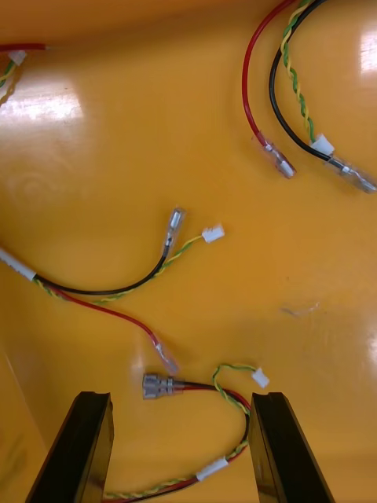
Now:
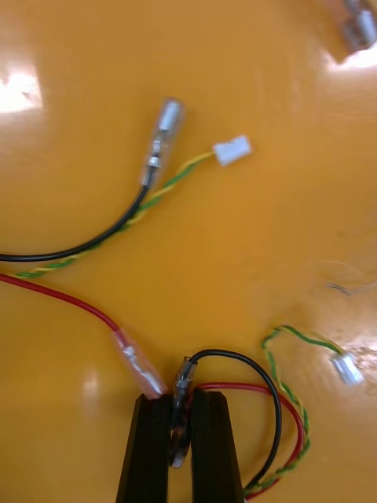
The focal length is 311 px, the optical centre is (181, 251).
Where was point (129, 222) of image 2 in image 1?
[155, 275]
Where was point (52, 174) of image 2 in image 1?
[111, 248]
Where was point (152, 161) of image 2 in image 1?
[167, 243]
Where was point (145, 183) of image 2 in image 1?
[164, 255]
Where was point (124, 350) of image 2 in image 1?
[155, 346]
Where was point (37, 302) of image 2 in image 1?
[104, 318]
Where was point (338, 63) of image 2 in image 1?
[276, 181]
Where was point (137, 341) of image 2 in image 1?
[163, 341]
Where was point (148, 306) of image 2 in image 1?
[169, 320]
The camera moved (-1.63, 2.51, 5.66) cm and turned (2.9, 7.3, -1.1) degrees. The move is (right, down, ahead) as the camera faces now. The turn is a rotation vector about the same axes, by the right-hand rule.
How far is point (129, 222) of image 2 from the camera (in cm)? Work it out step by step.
Same point in image 1: (155, 275)
Lens distortion: small
Corrected for the turn = (155, 275) rotated by (-2.9, -7.3, 1.1) degrees = (114, 291)
Disparity in y = 291 - 222 = 69 px
Pixels from centre = 291 - 251 = 40 px
Depth = (focal length * move down - pixels from centre * move ahead) / disparity = (311 * 2.51 - 40 * 5.66) / 69 = (780.61 - 226.4) / 69 = 554.21 / 69 = 8.0 cm
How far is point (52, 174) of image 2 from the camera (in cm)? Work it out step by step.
Same point in image 1: (111, 248)
Lens distortion: small
Corrected for the turn = (111, 248) rotated by (-2.9, -7.3, 1.1) degrees = (68, 262)
Disparity in y = 262 - 174 = 88 px
Pixels from centre = 262 - 251 = 11 px
Depth = (focal length * move down - pixels from centre * move ahead) / disparity = (311 * 2.51 - 11 * 5.66) / 88 = (780.61 - 62.26) / 88 = 718.35 / 88 = 8.2 cm
